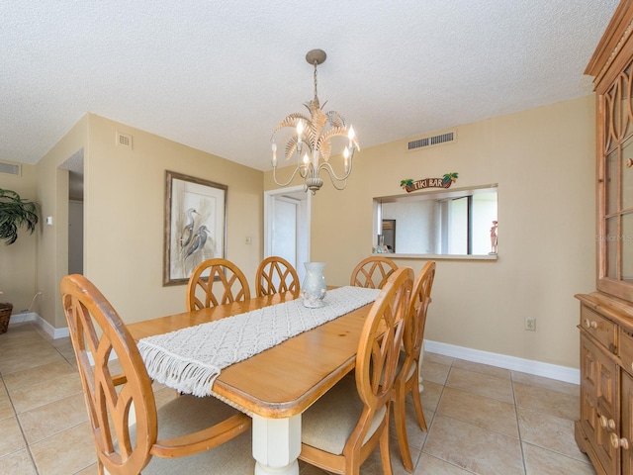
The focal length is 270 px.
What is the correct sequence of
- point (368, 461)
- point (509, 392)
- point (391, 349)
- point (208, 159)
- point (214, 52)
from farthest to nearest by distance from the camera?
point (208, 159), point (509, 392), point (214, 52), point (368, 461), point (391, 349)

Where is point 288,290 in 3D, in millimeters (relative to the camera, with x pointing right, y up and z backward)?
(-243, -457, -2344)

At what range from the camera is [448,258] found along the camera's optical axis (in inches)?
106

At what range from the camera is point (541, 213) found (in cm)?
229

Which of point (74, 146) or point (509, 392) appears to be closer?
point (509, 392)

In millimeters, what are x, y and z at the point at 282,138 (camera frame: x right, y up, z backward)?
(-368, 1071, -2924)

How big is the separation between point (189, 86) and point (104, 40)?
0.54 m

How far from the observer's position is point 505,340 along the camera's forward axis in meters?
2.43

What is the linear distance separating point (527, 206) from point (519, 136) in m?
0.62

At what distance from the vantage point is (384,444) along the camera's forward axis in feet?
3.77

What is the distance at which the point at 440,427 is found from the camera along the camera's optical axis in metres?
1.64

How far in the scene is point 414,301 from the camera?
1.24 m

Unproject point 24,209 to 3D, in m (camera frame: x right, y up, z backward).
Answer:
(-3.76, 0.36, -3.49)

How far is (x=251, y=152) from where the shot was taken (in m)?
3.44

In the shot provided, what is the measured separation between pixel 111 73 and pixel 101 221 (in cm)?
128

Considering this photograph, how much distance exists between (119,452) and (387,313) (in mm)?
922

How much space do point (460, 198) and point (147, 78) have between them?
2.96m

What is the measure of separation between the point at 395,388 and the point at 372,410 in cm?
50

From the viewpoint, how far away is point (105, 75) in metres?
1.89

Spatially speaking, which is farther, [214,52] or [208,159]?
[208,159]

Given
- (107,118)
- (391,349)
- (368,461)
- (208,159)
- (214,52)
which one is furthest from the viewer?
(208,159)

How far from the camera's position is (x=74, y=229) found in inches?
168

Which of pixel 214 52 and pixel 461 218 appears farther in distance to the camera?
pixel 461 218
